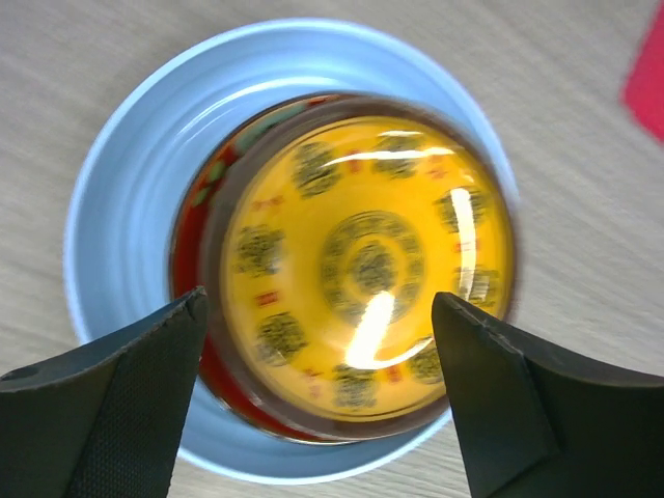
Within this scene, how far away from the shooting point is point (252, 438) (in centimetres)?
17.7

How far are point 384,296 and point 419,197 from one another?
4.5cm

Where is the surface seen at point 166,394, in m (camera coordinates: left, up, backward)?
(0.046, -0.039, -0.111)

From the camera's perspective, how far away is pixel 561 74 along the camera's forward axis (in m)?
0.238

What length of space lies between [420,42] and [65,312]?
20.9 cm

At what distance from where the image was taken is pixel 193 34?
175 millimetres

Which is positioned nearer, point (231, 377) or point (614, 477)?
point (614, 477)

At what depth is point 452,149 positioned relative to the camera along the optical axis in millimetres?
175

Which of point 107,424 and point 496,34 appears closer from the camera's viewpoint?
point 107,424

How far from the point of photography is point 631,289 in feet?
0.879

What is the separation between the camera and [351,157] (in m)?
0.165

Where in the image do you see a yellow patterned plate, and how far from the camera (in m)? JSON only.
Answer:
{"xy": [363, 265], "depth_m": 0.172}

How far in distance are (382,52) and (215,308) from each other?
127mm

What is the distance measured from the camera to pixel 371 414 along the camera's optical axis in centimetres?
17.6

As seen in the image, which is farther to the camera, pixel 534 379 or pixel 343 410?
pixel 343 410

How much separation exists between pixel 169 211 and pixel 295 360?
0.082 meters

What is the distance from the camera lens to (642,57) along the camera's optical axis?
25.6cm

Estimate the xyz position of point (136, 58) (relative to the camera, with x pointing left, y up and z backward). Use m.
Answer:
(0.082, 0.081, -0.168)
